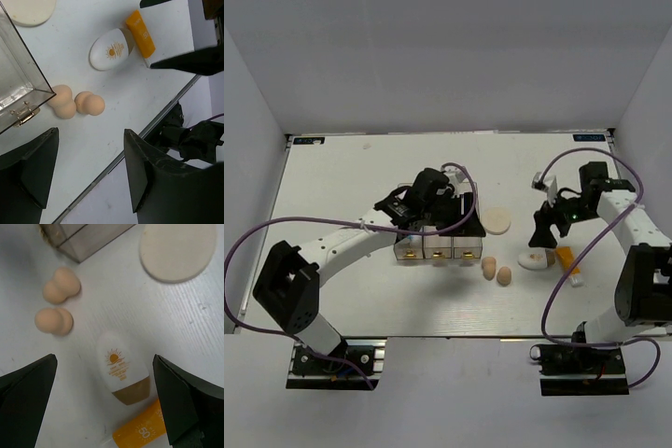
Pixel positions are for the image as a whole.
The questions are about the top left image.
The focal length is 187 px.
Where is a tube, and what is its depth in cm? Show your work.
Position in the image: (140, 32)
Edge pixels: (131, 15), (150, 56)
Size in pixels = √((150 - 131)² + (56 - 15)²) = 45 px
Real size ≈ 9.0 cm
Distance = focal length × real size / size in pixels = 187 × 9.0 / 45 = 37.4 cm
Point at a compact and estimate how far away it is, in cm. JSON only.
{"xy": [109, 49], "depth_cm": 31.6}
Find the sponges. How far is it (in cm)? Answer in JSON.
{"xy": [63, 101], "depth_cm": 26.6}
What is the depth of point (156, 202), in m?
0.067
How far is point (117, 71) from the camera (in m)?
0.367
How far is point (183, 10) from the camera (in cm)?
47.4
